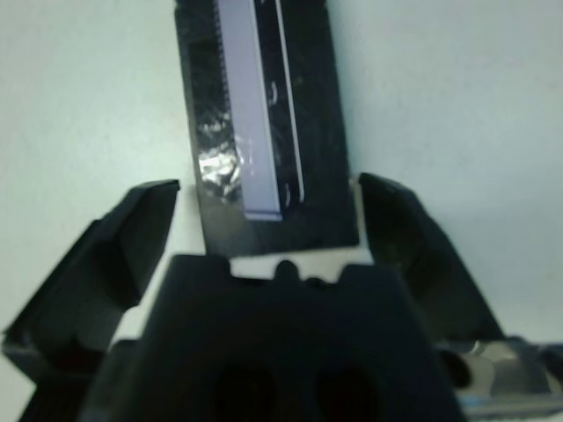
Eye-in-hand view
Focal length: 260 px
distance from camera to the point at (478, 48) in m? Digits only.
0.121
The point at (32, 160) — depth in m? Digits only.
0.151
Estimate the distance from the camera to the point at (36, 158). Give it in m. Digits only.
0.150
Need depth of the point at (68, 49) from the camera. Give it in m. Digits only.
0.142
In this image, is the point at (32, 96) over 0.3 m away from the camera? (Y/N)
N
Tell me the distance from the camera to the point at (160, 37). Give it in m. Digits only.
0.135
